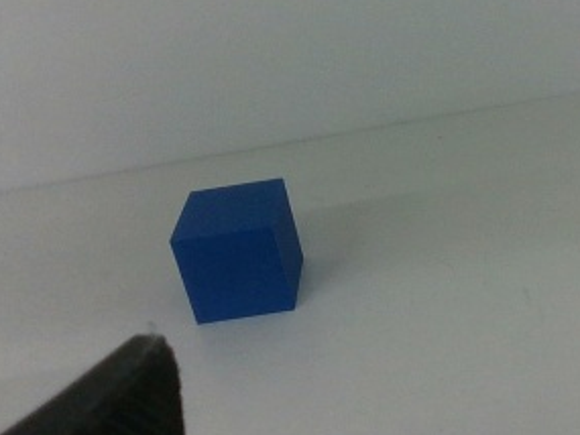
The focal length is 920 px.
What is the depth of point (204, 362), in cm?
43.7
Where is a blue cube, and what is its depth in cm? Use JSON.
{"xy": [237, 249], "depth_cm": 44.5}
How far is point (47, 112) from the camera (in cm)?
65.1
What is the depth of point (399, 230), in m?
0.524
